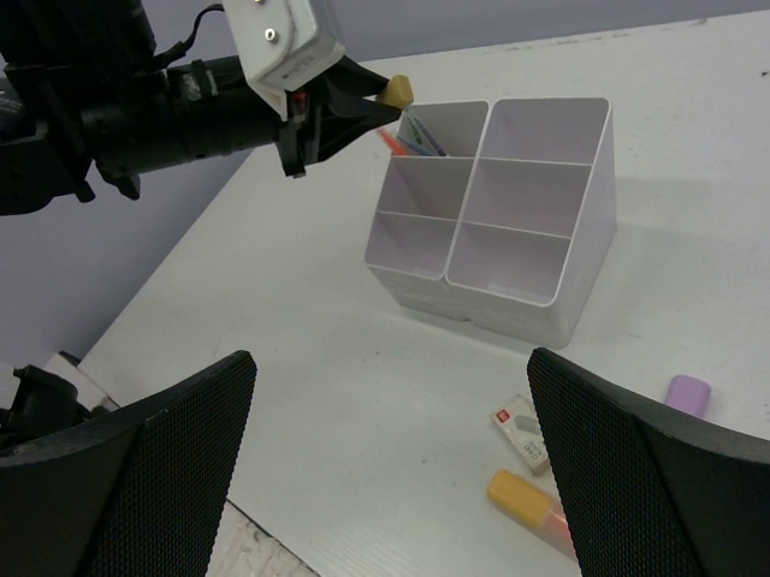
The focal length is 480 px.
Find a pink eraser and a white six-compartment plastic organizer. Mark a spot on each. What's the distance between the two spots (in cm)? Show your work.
Pink eraser: pixel (688, 393), depth ≈ 31.3 cm
White six-compartment plastic organizer: pixel (493, 233), depth ≈ 37.9 cm
Gap across the image ≈ 16.4 cm
Depth gap = 37.9 - 31.3 = 6.6 cm
Total distance = √(gap across the image² + depth gap²) = √(16.4² + 6.6²) = 17.7 cm
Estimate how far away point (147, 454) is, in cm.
8.6
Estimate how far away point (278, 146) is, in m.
0.314
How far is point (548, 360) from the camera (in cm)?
13.4
